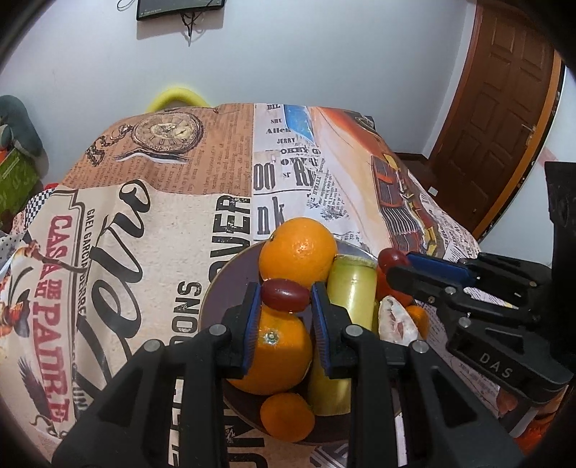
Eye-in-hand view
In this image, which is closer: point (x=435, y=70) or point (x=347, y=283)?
Point (x=347, y=283)

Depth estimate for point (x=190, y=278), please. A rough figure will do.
19cm

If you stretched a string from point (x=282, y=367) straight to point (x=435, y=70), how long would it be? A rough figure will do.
210cm

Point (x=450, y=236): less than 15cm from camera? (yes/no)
No

